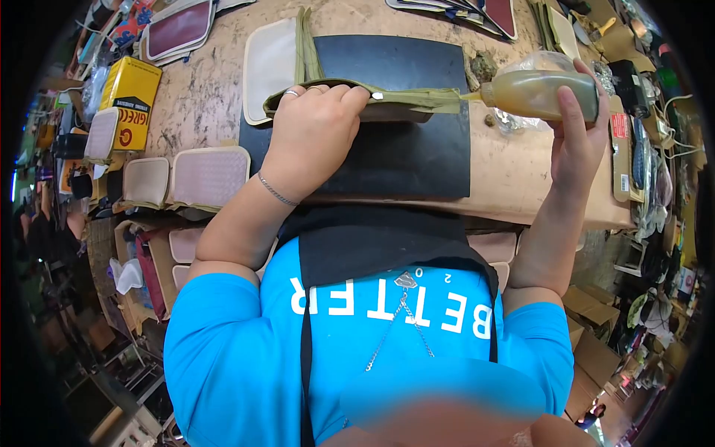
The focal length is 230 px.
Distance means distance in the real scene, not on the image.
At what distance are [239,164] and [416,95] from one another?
300 millimetres

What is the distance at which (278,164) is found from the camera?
0.206 meters

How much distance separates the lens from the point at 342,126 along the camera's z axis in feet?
0.687

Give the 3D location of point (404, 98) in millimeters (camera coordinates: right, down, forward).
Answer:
(46, -138, 231)

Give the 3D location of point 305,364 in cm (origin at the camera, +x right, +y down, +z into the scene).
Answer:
(-4.7, 11.5, 15.3)

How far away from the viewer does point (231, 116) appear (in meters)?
0.359

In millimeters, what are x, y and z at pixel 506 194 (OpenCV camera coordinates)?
(280, -51, 384)

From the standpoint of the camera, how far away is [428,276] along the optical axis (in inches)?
9.11

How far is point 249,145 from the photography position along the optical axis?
1.125 feet

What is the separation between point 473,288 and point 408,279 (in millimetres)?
78

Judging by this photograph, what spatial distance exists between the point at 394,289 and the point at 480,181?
282 mm

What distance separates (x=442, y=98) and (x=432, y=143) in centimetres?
13.6

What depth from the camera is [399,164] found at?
35.8cm

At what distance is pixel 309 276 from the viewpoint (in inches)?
8.40

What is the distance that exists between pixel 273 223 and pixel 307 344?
14.3 cm

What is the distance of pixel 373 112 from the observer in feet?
1.002

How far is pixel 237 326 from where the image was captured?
166 millimetres

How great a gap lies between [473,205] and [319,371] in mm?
369
